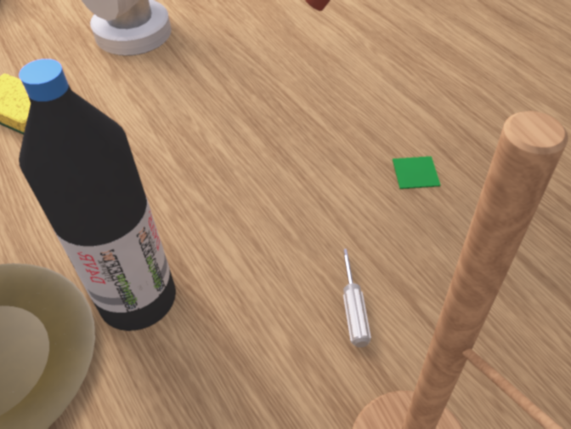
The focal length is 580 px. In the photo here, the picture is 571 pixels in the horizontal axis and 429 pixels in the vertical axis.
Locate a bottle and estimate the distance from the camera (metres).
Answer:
(94, 200), 0.488 metres

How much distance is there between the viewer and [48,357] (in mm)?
626

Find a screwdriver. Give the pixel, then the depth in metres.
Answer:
(355, 310), 0.631 metres

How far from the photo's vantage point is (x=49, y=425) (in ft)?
1.869

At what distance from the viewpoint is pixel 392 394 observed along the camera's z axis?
576 mm

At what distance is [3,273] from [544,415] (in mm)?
600

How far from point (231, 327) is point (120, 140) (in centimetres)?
25.3

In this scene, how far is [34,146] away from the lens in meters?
0.461

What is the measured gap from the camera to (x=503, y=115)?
0.855m

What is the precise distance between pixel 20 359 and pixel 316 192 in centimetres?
39.3

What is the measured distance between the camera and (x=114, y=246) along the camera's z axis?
0.536 meters

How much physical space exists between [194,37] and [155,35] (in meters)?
0.069

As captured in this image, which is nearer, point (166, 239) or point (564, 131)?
point (564, 131)

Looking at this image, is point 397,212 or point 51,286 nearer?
point 51,286

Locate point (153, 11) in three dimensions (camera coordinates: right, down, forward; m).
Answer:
(-0.222, -0.341, 0.994)

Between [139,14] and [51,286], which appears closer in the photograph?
[51,286]

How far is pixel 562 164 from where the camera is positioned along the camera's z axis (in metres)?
0.787

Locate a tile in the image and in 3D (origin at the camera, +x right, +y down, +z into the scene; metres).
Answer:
(415, 172), at (0.176, -0.057, 0.783)

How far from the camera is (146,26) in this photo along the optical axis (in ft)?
3.166

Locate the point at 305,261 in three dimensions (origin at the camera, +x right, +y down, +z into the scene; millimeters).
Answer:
(24, 57, 699)
